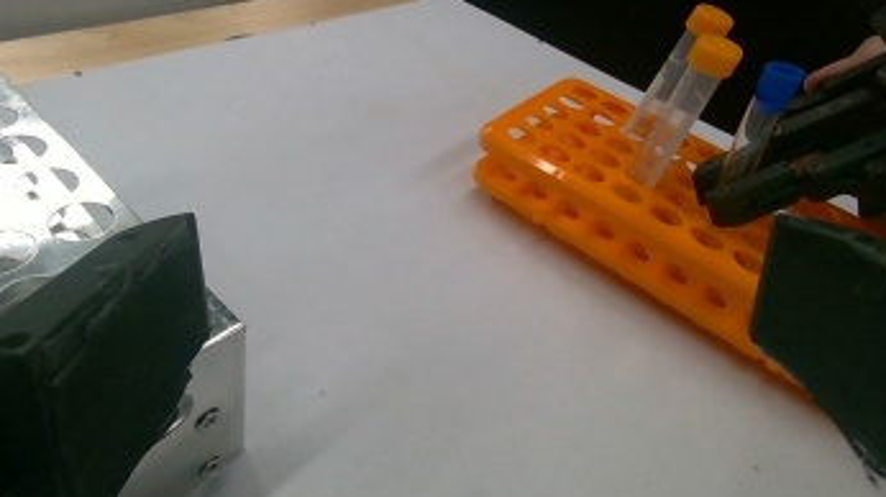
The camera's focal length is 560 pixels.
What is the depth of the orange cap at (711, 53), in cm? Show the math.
True size ≈ 2.1 cm
Endpoints: (693, 44), (737, 66)
Size in pixels = √((737 − 693)² + (66 − 44)²) = 49 px
Depth = focal length × true size ÷ size in pixels = 560 × 2.1 ÷ 49 = 24.0 cm
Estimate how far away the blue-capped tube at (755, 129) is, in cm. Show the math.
True size ≈ 5.7 cm
Endpoints: (730, 179), (788, 65)
Size in pixels = √((788 − 730)² + (179 − 65)²) = 128 px
Depth = focal length × true size ÷ size in pixels = 560 × 5.7 ÷ 128 = 24.9 cm
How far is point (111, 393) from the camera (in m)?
0.065
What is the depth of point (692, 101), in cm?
26.7
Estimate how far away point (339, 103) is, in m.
0.402
